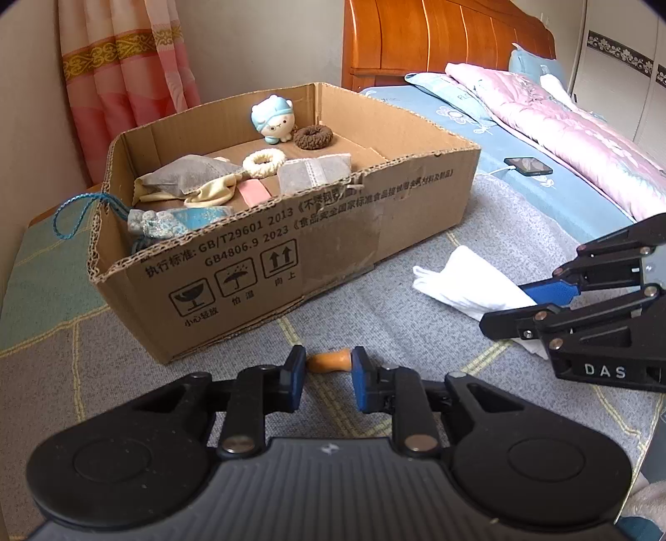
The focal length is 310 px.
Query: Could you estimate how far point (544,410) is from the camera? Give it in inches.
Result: Looks like 2.4 in.
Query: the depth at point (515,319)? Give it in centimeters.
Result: 15.0 cm.
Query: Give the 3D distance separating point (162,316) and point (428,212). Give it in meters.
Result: I get 0.179 m.
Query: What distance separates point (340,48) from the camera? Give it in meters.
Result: 1.019 m, roughly.
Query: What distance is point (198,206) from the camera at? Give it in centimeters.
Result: Roughly 22.1 cm from the viewpoint.
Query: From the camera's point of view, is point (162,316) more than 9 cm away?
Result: yes
